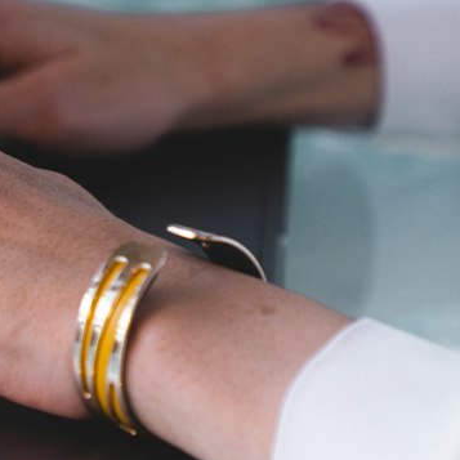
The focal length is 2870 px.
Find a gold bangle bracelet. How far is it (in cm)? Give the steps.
Pixel: (123, 312)
Edge pixels: (77, 387), (197, 231)
Size in the image = sqrt((197 - 77)^2 + (387 - 231)^2) = 197 px
Real size ≈ 5.7 cm
Distance from the camera = focal length * real size / size in the image = 2870 * 5.7 / 197 = 83.0 cm
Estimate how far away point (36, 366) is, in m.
0.836
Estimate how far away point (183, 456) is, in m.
0.819
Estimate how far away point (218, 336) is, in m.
0.828
